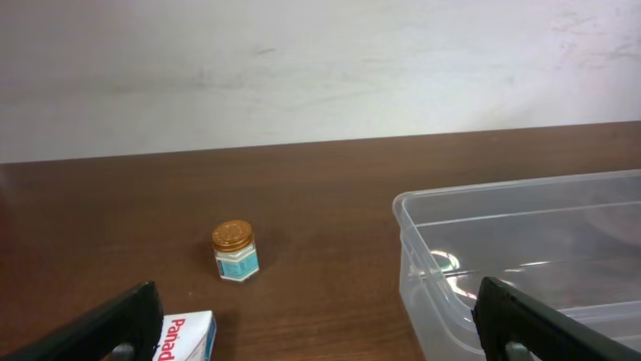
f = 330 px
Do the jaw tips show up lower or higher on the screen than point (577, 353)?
In the picture, the jaw tips appear higher than point (577, 353).
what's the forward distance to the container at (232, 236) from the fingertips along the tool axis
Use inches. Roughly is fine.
Approximately 7 in.
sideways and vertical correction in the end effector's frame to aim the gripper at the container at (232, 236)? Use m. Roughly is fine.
You'd move 0.08 m left and 0.11 m down.
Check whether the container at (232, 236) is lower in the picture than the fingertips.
No.
